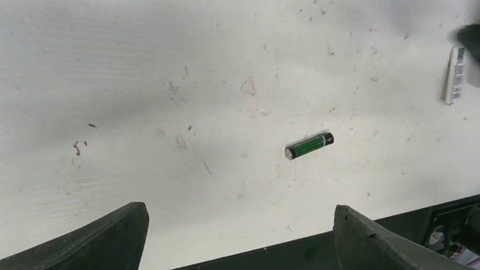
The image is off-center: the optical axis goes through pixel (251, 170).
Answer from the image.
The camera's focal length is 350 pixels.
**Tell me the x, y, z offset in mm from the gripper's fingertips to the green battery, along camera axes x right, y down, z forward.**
(58, -40, 134)

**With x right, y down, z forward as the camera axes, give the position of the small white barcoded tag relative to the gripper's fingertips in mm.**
(207, -102, 195)

